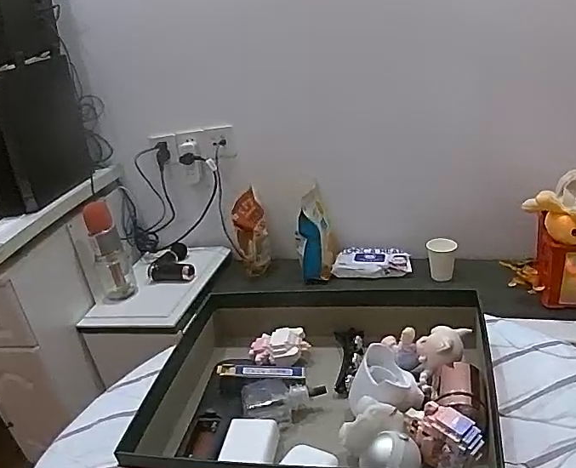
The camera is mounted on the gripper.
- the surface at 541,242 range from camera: 114.1 cm
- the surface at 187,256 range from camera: 145.8 cm
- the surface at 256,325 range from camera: 53.8 cm
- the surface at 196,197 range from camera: 145.7 cm
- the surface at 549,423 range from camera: 37.3 cm
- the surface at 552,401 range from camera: 39.5 cm
